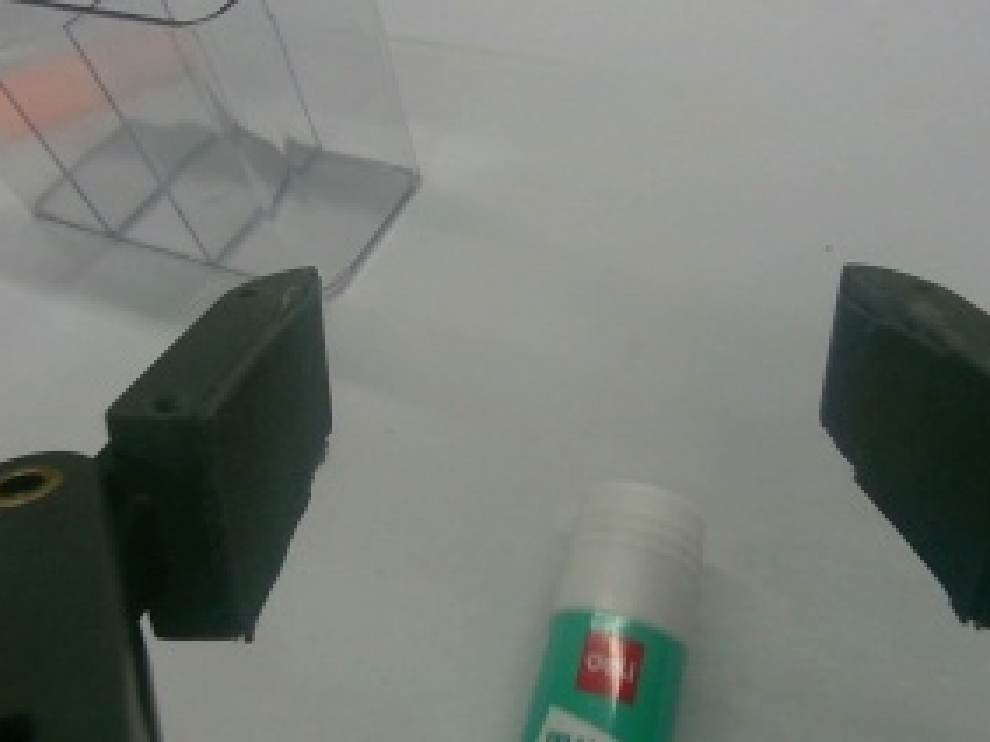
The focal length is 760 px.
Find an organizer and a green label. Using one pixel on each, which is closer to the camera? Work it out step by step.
Organizer: at (141, 40), depth: about 15.9 cm
Green label: at (613, 663), depth: about 12.6 cm
Comparison: 12.6 < 15.9
Answer: green label
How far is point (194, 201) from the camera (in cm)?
20.4
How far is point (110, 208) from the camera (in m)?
0.228
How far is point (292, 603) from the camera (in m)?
0.164
